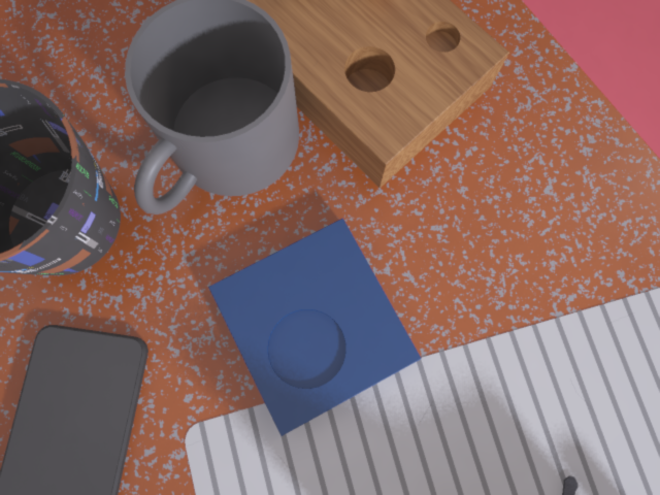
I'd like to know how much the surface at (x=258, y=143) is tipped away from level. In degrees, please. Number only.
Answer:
90
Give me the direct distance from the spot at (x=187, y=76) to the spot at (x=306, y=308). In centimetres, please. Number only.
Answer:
17.3
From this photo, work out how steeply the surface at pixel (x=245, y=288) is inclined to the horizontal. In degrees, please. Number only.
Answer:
0
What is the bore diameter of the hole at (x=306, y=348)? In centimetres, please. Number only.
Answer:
4.8
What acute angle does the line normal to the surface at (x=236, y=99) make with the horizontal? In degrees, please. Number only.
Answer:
90
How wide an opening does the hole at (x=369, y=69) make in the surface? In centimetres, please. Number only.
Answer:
3.2
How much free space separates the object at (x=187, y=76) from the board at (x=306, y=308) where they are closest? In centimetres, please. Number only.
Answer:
4.7
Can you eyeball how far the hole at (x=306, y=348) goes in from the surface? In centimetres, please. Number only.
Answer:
0.3
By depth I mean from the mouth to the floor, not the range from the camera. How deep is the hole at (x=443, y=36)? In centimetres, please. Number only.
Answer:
1.0
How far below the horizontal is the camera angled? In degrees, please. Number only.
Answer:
77
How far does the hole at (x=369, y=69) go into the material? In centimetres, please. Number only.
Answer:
2.7
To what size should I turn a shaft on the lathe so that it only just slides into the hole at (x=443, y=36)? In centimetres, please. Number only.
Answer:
2.2
